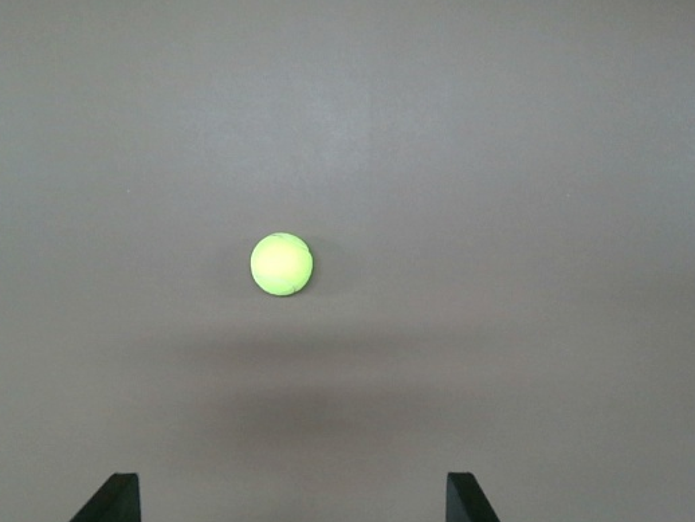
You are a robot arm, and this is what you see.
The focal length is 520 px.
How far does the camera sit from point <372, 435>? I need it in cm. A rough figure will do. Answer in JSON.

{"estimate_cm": 61}

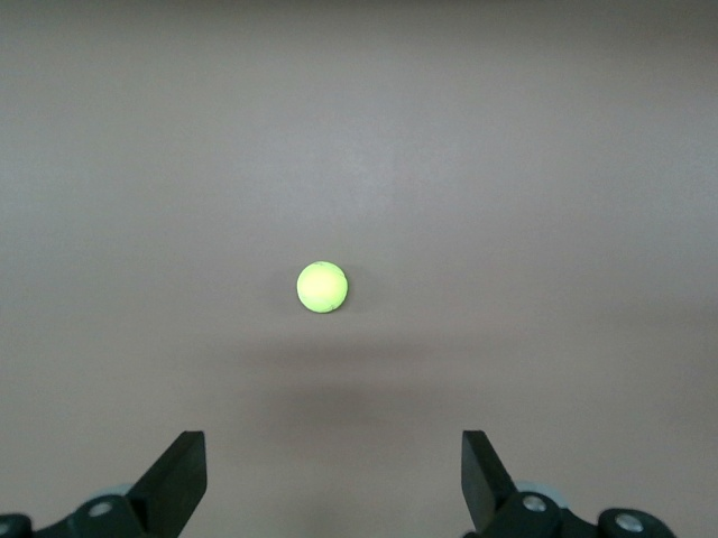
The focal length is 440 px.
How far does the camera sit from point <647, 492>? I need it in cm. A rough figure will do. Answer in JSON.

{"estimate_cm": 62}

